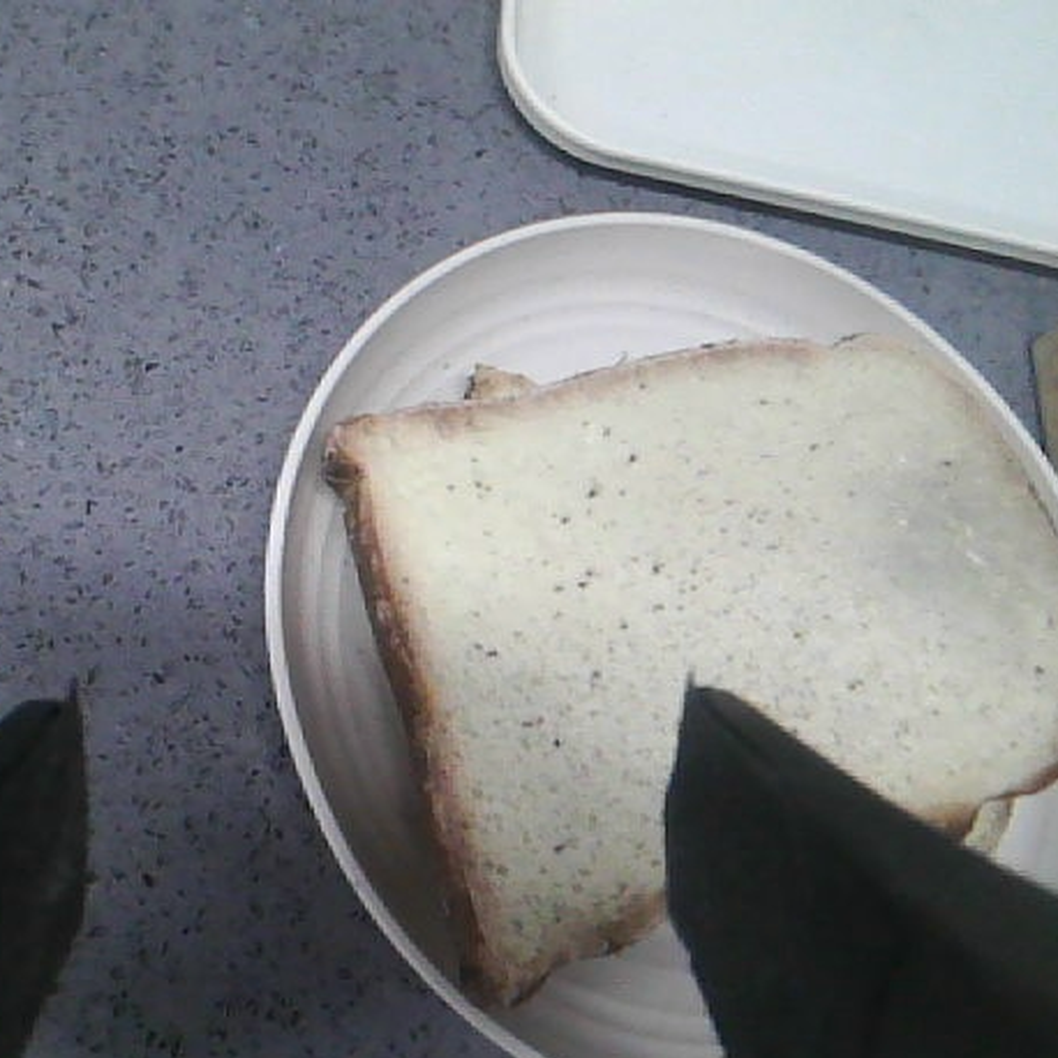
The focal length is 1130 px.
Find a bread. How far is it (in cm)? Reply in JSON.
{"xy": [795, 525], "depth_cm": 22.6}
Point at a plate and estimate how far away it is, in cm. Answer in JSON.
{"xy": [560, 299], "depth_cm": 28.0}
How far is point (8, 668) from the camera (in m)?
0.233
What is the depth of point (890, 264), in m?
0.325
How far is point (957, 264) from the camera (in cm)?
33.0
